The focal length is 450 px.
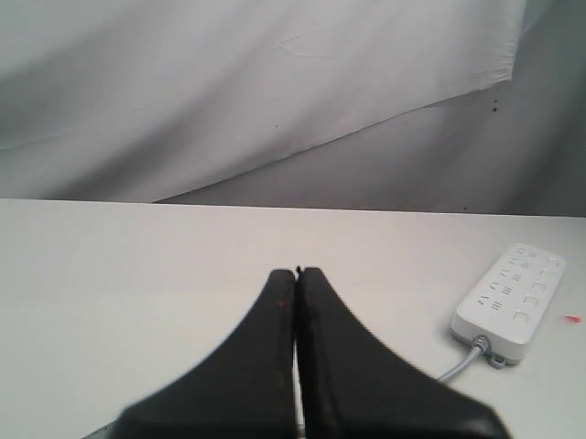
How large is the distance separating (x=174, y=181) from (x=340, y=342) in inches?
40.79

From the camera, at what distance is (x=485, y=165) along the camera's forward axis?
124.8 cm

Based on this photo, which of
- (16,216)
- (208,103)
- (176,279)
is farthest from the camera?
(208,103)

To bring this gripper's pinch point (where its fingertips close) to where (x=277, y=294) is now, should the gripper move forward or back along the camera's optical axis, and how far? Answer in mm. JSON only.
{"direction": "back", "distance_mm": 20}

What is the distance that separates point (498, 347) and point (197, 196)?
79.4 cm

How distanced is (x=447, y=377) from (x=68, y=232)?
0.518 m

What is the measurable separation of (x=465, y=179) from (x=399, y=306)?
2.702 feet

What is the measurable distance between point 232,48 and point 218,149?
0.227 metres

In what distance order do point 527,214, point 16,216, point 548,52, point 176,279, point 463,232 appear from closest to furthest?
point 176,279 → point 16,216 → point 463,232 → point 548,52 → point 527,214

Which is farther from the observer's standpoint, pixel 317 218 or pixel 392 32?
pixel 392 32

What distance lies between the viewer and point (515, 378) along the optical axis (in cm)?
44.4

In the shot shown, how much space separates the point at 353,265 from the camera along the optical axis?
0.621 meters

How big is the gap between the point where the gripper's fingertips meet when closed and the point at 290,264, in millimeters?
488

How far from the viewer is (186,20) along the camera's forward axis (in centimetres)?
94.4

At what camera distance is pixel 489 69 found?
3.747 feet

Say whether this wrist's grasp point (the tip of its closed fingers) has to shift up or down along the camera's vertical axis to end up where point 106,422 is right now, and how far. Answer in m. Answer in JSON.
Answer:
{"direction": "down", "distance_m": 0.144}

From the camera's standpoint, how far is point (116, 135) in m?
0.999

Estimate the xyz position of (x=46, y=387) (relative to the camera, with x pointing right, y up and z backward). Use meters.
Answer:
(-0.207, -0.159, -0.384)

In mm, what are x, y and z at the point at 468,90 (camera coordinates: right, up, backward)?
(450, 279, -1155)

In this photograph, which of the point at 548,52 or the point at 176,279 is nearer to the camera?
the point at 176,279

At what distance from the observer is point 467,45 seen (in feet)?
3.616

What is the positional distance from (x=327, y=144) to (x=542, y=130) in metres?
0.594

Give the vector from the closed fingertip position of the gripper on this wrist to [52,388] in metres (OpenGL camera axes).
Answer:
(-0.203, -0.128, -0.265)

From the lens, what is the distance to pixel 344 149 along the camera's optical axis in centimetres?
114.7

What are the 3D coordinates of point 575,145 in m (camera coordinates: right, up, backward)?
(0.772, 0.146, -1.238)

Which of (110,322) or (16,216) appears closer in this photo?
(110,322)

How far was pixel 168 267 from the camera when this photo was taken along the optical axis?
574mm
